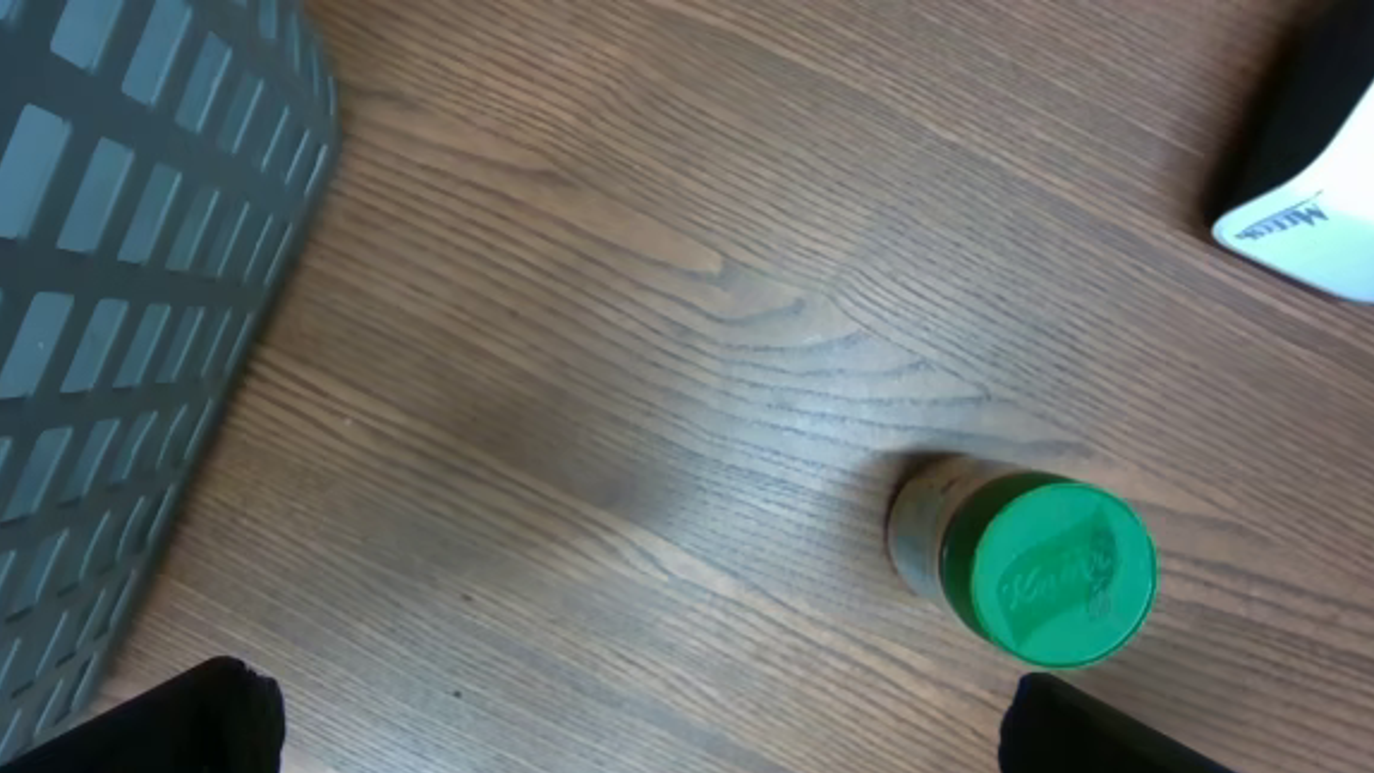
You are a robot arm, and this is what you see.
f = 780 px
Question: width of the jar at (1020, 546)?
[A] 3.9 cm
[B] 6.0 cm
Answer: B

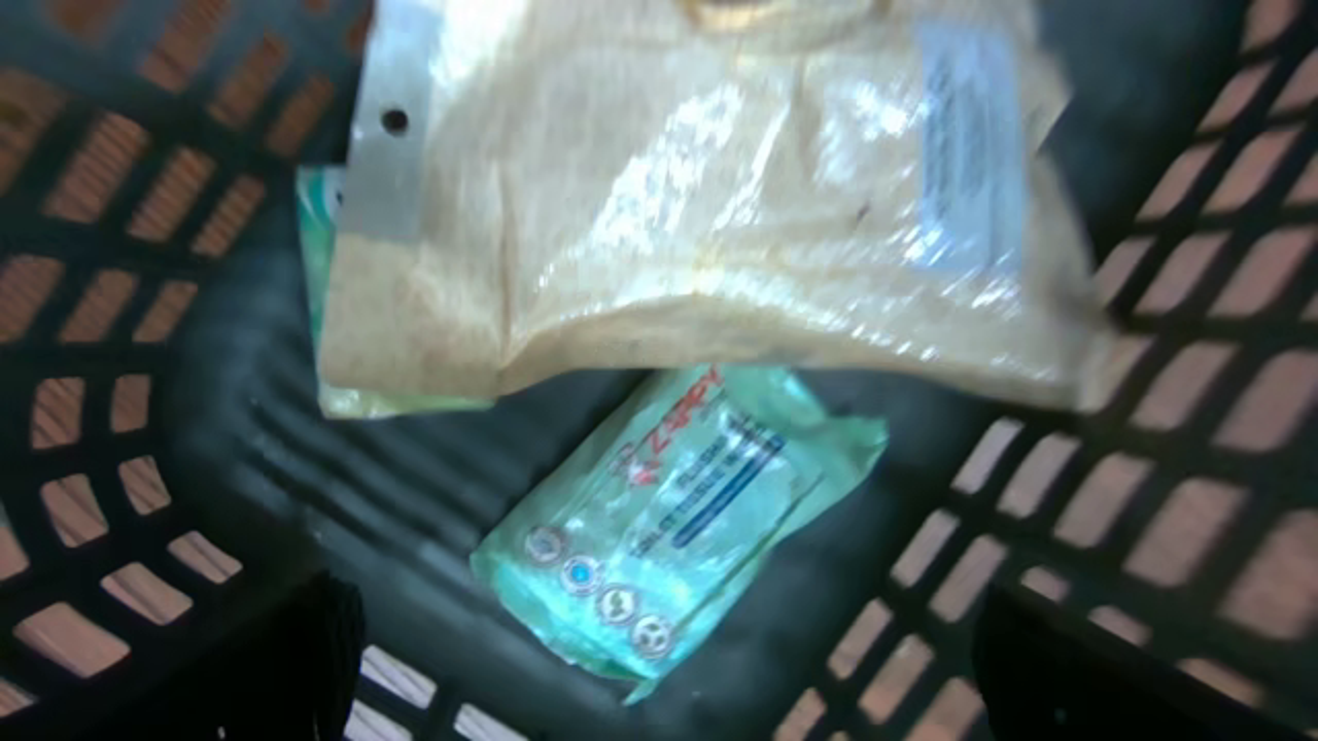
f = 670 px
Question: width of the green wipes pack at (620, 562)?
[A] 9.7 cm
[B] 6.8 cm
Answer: B

